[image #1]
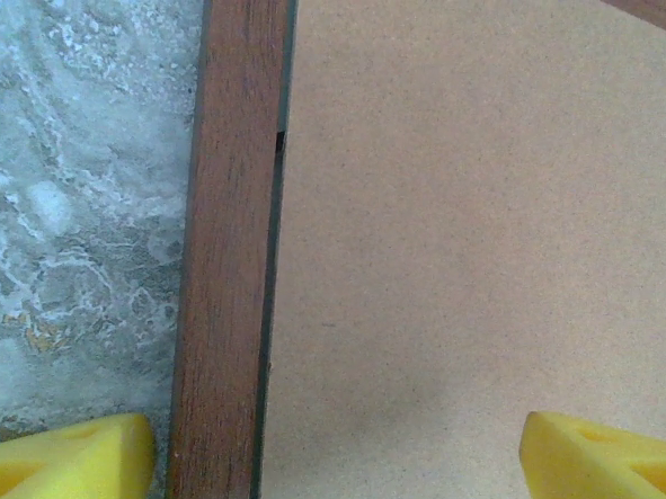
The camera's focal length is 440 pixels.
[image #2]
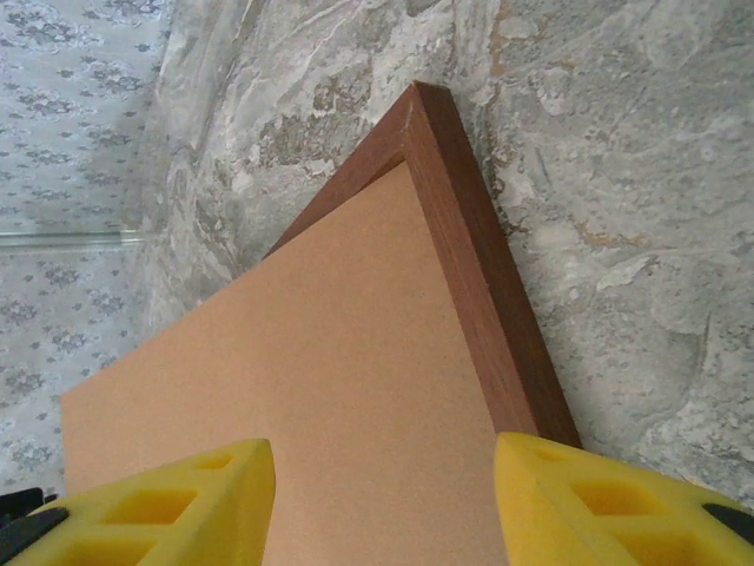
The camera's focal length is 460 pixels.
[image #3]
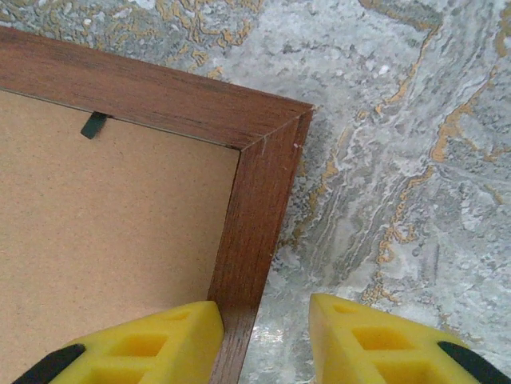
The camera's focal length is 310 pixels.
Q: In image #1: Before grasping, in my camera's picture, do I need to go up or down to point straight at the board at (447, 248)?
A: It has to go up to point at the board at (447, 248).
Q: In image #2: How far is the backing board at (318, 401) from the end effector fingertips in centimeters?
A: My estimate: 10.2 cm.
